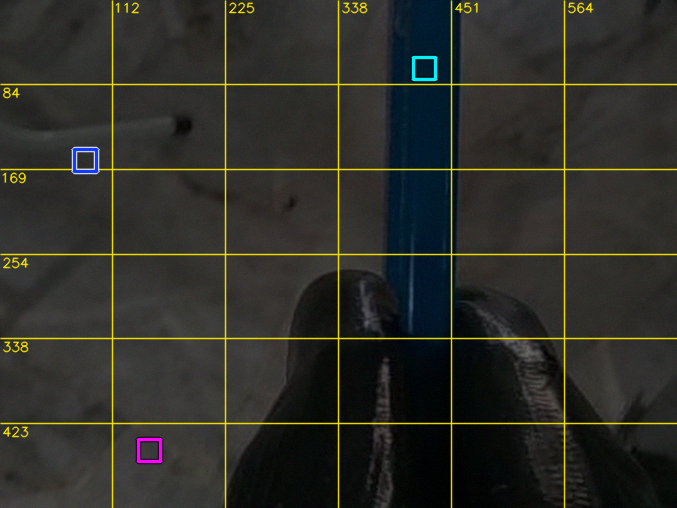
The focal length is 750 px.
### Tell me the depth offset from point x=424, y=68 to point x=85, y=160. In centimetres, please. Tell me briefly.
by 88.9 centimetres

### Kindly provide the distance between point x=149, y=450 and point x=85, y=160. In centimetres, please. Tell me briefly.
My estimate is 39.0 centimetres.

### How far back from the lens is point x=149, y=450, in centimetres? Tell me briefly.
Depth: 80.2 centimetres.

